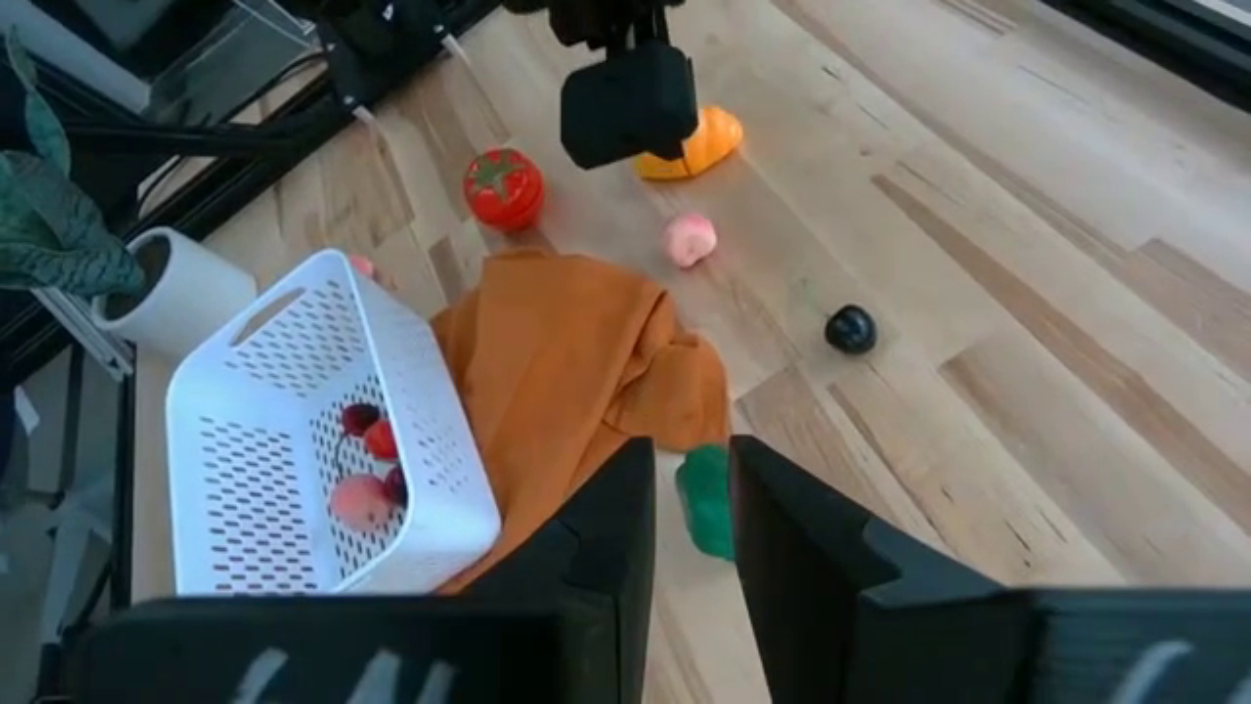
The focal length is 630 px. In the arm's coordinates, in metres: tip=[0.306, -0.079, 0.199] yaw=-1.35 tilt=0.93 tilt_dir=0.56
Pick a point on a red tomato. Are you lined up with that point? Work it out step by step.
Red tomato: pixel (501, 176)
Going straight down, the gripper lands at: (855, 604)
Offset right in the picture ≈ -0.180 m
Offset up in the picture ≈ 0.268 m
Picture right, in the arm's axes = (cos(yaw), sin(yaw)) = (cos(-1.35), sin(-1.35)) = (0.219, -0.976)
Picture up, in the arm's axes = (-sin(yaw), cos(yaw)) = (0.976, 0.219)
Move = offset right × picture right + offset up × picture up = -0.180 × (0.219, -0.976) + 0.268 × (0.976, 0.219) = (0.222, 0.234) m
Goal = tip + move = (0.306, -0.079) + (0.222, 0.234) = (0.528, 0.155) m
Length of the move = √(0.222² + 0.234²) = 0.323 m
Lined up (within 0.02 m)? 0.323 ≥ 0.02, so no
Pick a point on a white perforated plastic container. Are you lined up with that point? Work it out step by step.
White perforated plastic container: pixel (327, 349)
Going straight down, the gripper lands at: (855, 604)
Offset right in the picture ≈ -0.310 m
Offset up in the picture ≈ 0.168 m
Picture right, in the arm's axes = (cos(yaw), sin(yaw)) = (cos(-1.35), sin(-1.35)) = (0.219, -0.976)
Picture up, in the arm's axes = (-sin(yaw), cos(yaw)) = (0.976, 0.219)
Move = offset right × picture right + offset up × picture up = -0.310 × (0.219, -0.976) + 0.168 × (0.976, 0.219) = (0.096, 0.339) m
Goal = tip + move = (0.306, -0.079) + (0.096, 0.339) = (0.402, 0.260) m
Length of the move = √(0.096² + 0.339²) = 0.352 m
Lined up (within 0.02 m)? 0.352 ≥ 0.02, so no
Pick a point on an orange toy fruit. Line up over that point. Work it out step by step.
Orange toy fruit: pixel (714, 139)
Going straight down, the gripper lands at: (855, 604)
Offset right in the picture ≈ -0.041 m
Offset up in the picture ≈ 0.271 m
Picture right, in the arm's axes = (cos(yaw), sin(yaw)) = (cos(-1.35), sin(-1.35)) = (0.219, -0.976)
Picture up, in the arm's axes = (-sin(yaw), cos(yaw)) = (0.976, 0.219)
Move = offset right × picture right + offset up × picture up = -0.041 × (0.219, -0.976) + 0.271 × (0.976, 0.219) = (0.256, 0.099) m
Goal = tip + move = (0.306, -0.079) + (0.256, 0.099) = (0.562, 0.020) m
Length of the move = √(0.256² + 0.099²) = 0.274 m
Already lined up (within 0.02 m)? 0.274 ≥ 0.02, so no
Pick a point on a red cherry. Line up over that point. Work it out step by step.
Red cherry: pixel (362, 413)
Going straight down, the gripper lands at: (855, 604)
Offset right in the picture ≈ -0.283 m
Offset up in the picture ≈ 0.123 m
Picture right, in the arm's axes = (cos(yaw), sin(yaw)) = (cos(-1.35), sin(-1.35)) = (0.219, -0.976)
Picture up, in the arm's axes = (-sin(yaw), cos(yaw)) = (0.976, 0.219)
Move = offset right × picture right + offset up × picture up = -0.283 × (0.219, -0.976) + 0.123 × (0.976, 0.219) = (0.058, 0.303) m
Goal = tip + move = (0.306, -0.079) + (0.058, 0.303) = (0.364, 0.224) m
Length of the move = √(0.058² + 0.303²) = 0.309 m
Already lined up (within 0.02 m)? 0.309 ≥ 0.02, so no
